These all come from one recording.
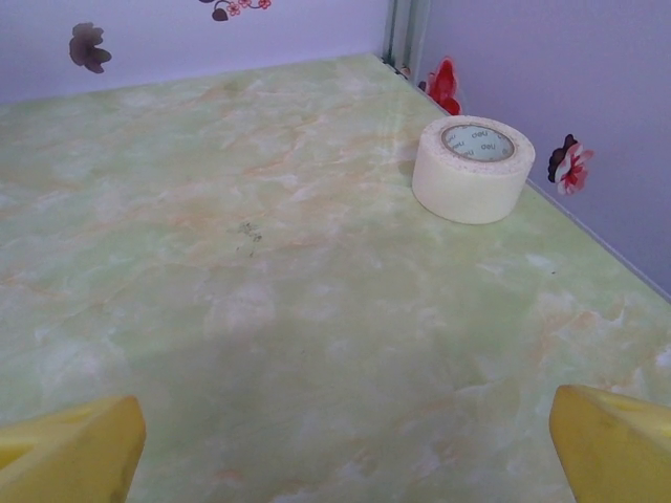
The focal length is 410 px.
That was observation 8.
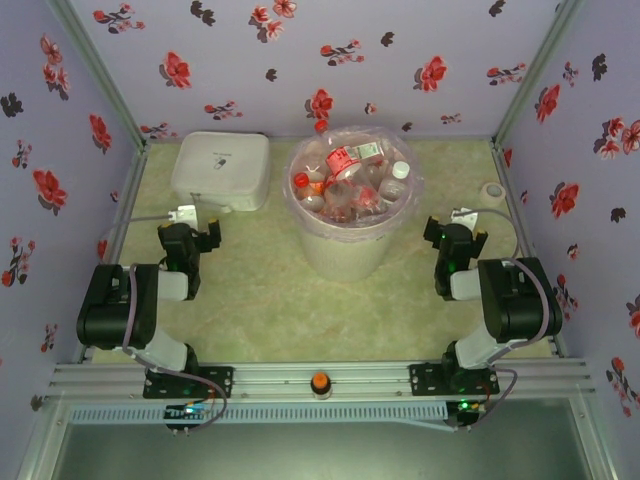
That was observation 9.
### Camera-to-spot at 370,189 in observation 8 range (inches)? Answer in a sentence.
The camera is 10.5 inches from the spot at 370,189 in observation 8.

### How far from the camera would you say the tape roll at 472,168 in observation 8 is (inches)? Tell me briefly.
Around 8.9 inches.

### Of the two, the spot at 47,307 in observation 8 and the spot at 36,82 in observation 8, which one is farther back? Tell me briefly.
Looks like the spot at 36,82 in observation 8.

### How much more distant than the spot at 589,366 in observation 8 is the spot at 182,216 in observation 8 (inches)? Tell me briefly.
Something like 2.4 inches.

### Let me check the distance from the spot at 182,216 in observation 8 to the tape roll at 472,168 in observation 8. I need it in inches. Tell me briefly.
Somewhere around 6.7 inches.

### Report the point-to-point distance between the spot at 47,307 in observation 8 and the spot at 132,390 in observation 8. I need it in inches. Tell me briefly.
~2.7 inches

